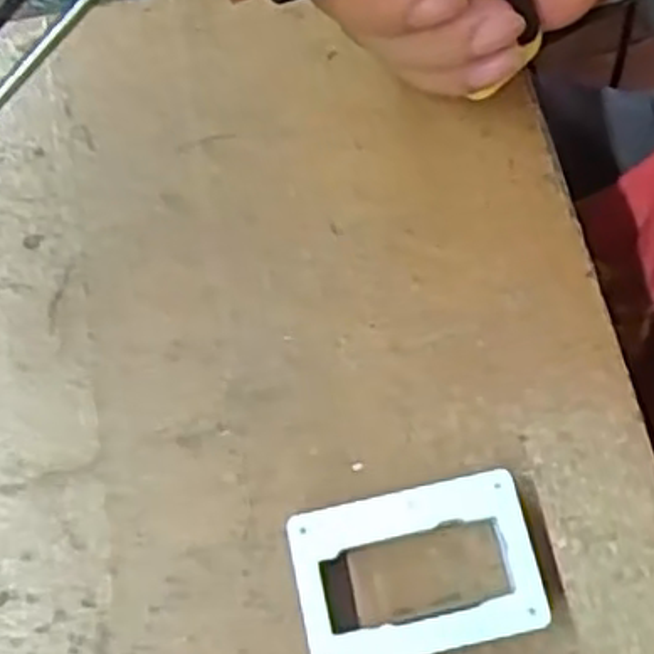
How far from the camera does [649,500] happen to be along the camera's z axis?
0.906 ft

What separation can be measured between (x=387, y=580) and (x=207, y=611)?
0.049 metres

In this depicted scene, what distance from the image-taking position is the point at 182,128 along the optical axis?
0.318 m

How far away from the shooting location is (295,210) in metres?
0.308

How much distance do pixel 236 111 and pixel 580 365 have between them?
13.6cm

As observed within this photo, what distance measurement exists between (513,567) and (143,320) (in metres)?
0.127

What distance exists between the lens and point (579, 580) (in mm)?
272

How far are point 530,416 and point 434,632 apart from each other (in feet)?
0.217

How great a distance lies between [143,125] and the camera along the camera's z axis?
319 mm

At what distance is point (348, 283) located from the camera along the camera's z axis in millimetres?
300

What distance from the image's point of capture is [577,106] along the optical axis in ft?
1.504

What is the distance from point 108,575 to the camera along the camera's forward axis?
0.279 meters

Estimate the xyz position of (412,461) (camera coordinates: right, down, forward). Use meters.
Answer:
(0.024, 0.037, 0.283)

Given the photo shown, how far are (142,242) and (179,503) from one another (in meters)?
0.080

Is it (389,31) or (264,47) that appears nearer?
(389,31)

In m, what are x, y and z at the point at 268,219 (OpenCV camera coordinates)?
(-0.019, -0.034, 0.308)

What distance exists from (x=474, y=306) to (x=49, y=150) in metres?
0.147

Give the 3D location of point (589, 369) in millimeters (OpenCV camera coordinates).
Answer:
(76, 12, 288)

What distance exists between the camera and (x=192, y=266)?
0.303 metres

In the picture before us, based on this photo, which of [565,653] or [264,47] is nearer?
[565,653]
